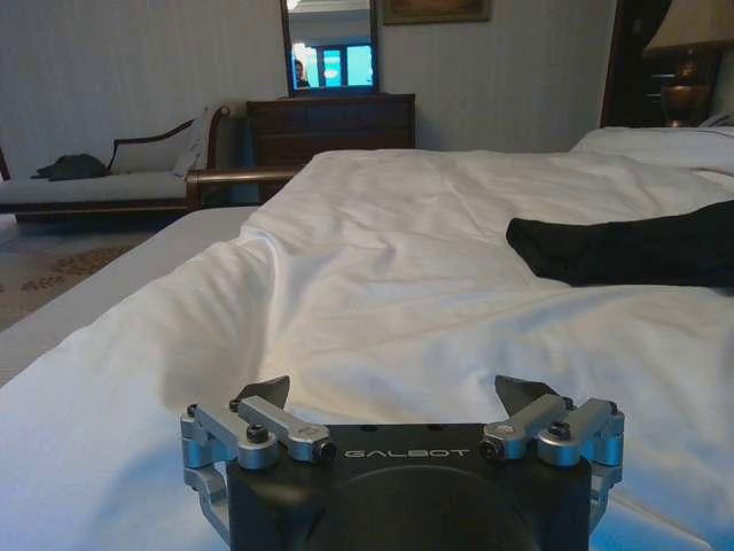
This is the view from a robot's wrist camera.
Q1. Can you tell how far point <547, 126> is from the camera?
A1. 3598 mm

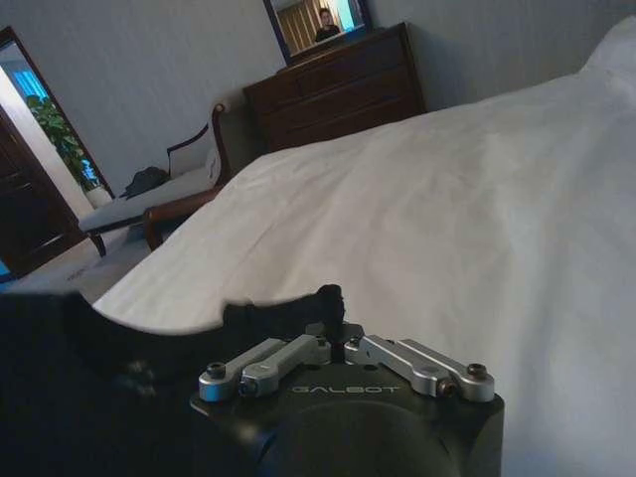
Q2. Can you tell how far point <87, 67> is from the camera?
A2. 3428 mm

